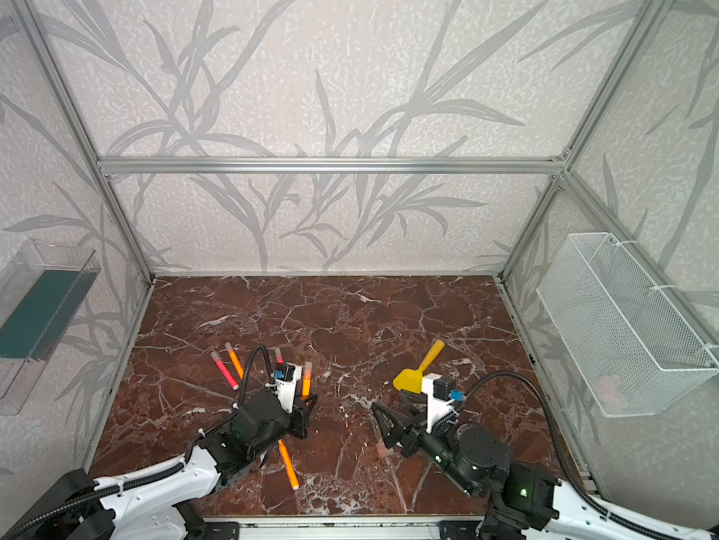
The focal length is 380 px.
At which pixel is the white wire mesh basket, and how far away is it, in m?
(638, 350), 0.634 m
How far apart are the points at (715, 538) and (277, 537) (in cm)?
67.2
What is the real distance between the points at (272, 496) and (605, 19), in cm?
119.7
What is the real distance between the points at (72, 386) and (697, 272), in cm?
130.7
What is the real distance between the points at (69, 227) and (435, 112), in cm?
91.3
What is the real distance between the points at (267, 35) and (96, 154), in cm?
50.7
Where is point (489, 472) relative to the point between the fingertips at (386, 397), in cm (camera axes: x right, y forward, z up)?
11.2, -17.3, -6.7
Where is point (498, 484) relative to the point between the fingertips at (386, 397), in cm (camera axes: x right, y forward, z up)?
12.4, -17.5, -8.2
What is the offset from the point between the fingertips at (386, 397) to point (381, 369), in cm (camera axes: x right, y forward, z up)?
5.0, 30.6, 0.2
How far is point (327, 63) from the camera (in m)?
0.813
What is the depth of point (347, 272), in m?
1.259
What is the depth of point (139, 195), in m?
1.050
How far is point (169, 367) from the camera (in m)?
1.017
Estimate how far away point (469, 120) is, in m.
0.910
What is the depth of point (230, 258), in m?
1.237
